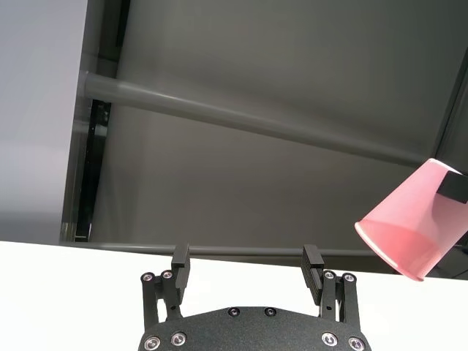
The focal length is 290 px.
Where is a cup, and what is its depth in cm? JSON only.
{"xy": [413, 226], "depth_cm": 21.2}
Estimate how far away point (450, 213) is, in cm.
20.3
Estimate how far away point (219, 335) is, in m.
0.10
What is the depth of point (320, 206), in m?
1.08
